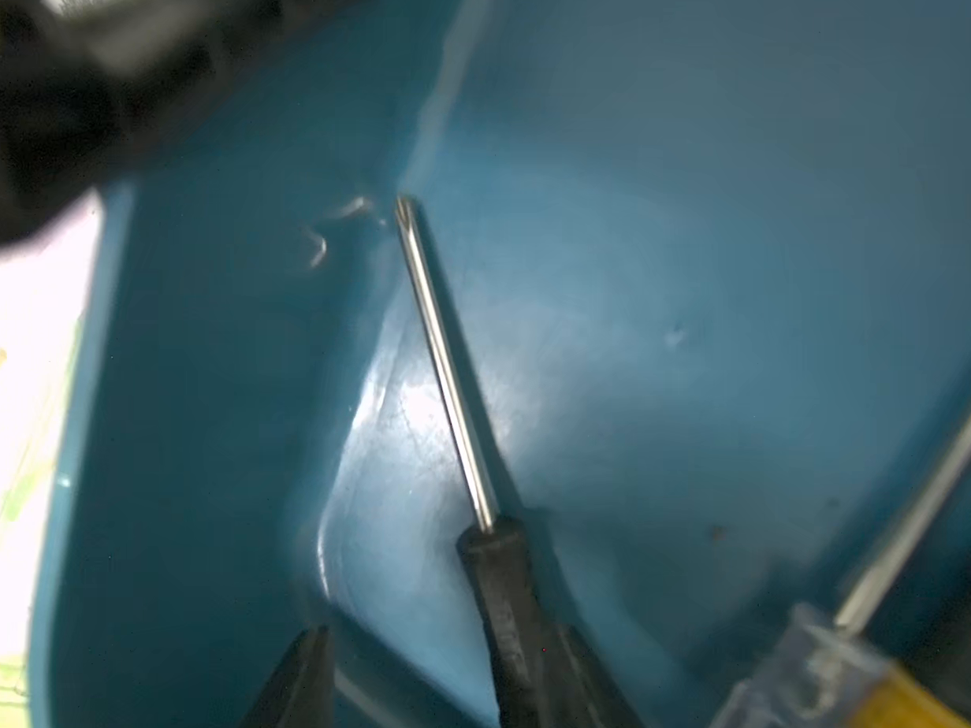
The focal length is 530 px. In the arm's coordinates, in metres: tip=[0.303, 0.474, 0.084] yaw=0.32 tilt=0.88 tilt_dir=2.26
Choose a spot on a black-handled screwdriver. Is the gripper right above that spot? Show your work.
Black-handled screwdriver: at (501, 611)
Where the gripper would land: (480, 639)
Offset right in the picture ~ 0.005 m
Offset up in the picture ~ 0.006 m
Picture right, in the arm's axes = (cos(yaw), sin(yaw)) = (cos(0.32), sin(0.32)) = (0.949, 0.315)
Picture up, in the arm's axes = (-sin(yaw), cos(yaw)) = (-0.315, 0.949)
Move = offset right * picture right + offset up * picture up = 0.005 * (0.949, 0.315) + 0.006 * (-0.315, 0.949) = (0.003, 0.007) m
Target = tip + move = (0.303, 0.474) + (0.003, 0.007) = (0.306, 0.481) m
Distance to move = sqrt(0.003**2 + 0.007**2) = 0.008 m
Lined up (within 0.02 m)? 0.008 < 0.02, so yes
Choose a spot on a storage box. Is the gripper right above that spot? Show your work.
Storage box: at (827, 97)
Where the gripper would land: (480, 639)
Offset right in the picture ~ 0.078 m
Offset up in the picture ~ 0.091 m
Picture right, in the arm's axes = (cos(yaw), sin(yaw)) = (cos(0.32), sin(0.32)) = (0.949, 0.315)
Picture up, in the arm's axes = (-sin(yaw), cos(yaw)) = (-0.315, 0.949)
Move = offset right * picture right + offset up * picture up = 0.078 * (0.949, 0.315) + 0.091 * (-0.315, 0.949) = (0.045, 0.111) m
Target = tip + move = (0.303, 0.474) + (0.045, 0.111) = (0.348, 0.585) m
Distance to move = sqrt(0.045**2 + 0.111**2) = 0.120 m
Lined up (within 0.02 m)? 0.120 >= 0.02, so no
